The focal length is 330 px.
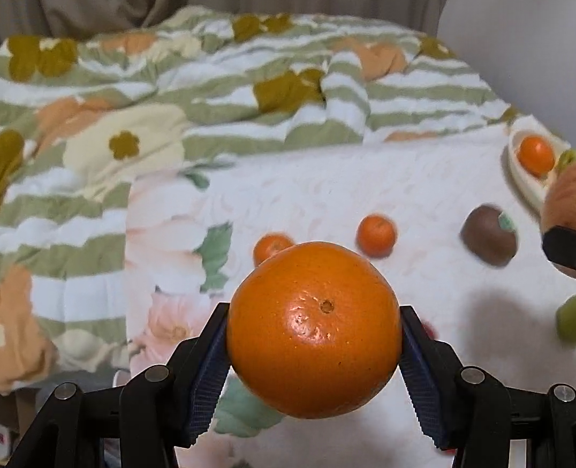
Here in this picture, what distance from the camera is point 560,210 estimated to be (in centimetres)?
12.5

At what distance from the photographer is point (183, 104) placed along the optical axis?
2.161 feet

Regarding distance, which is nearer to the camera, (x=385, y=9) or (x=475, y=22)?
(x=475, y=22)

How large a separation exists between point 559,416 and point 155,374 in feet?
0.326

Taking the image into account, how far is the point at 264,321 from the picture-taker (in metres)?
0.087

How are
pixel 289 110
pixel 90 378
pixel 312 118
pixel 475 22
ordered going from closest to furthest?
pixel 90 378, pixel 312 118, pixel 289 110, pixel 475 22

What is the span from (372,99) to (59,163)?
763 millimetres

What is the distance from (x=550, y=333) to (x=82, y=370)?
2.167 ft

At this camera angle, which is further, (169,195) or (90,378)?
(90,378)

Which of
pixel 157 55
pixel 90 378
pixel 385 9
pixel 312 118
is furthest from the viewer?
pixel 385 9

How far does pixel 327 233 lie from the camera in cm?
30.6

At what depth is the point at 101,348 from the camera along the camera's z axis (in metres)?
0.444

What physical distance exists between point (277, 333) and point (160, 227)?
0.818 feet

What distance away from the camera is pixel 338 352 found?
0.082m

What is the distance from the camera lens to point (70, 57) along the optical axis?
2.175ft

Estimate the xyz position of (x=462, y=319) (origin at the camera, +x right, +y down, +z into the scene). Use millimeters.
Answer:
(155, 78, 259)

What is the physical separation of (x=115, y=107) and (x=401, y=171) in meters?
0.686

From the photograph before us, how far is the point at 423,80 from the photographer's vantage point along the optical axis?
0.846 metres

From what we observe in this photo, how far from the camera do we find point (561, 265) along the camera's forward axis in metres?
0.128

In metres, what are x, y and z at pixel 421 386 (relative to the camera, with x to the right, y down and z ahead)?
(0.035, 0.042, 0.078)

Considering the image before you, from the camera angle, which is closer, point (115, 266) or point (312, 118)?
point (115, 266)

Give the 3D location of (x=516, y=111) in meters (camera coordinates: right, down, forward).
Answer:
(0.632, -0.343, 0.713)

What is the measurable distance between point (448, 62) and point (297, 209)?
0.989 m
